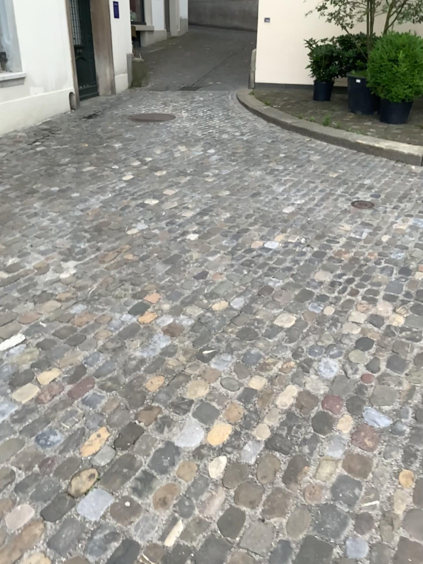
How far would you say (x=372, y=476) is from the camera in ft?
5.33

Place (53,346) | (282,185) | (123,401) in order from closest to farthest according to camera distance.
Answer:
1. (123,401)
2. (53,346)
3. (282,185)

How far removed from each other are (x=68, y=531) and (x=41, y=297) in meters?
1.44

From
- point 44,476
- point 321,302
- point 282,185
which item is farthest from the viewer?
point 282,185

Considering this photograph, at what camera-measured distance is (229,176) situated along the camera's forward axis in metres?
4.50

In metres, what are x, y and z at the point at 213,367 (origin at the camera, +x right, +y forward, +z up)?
(0.01, 2.12, -0.41)

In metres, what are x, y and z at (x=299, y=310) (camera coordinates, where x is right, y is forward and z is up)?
(0.48, 2.53, -0.19)

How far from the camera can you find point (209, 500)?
154 cm

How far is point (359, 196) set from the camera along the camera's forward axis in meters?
4.06

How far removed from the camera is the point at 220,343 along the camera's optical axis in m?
2.27

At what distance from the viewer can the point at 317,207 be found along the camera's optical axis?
3.82m

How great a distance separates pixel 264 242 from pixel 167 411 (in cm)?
165

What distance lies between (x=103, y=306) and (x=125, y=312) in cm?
14

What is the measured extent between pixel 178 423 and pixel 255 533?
1.70 ft

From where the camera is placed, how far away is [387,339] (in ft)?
7.57

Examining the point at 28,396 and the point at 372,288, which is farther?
the point at 372,288

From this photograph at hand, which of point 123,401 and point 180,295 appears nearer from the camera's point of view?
point 123,401

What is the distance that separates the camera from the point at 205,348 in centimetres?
224

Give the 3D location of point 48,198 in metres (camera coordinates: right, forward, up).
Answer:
(-1.37, 3.99, 0.66)

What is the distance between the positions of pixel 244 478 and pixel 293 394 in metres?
0.47

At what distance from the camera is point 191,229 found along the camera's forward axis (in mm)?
3426

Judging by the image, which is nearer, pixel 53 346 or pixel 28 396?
pixel 28 396

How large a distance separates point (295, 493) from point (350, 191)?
10.2ft
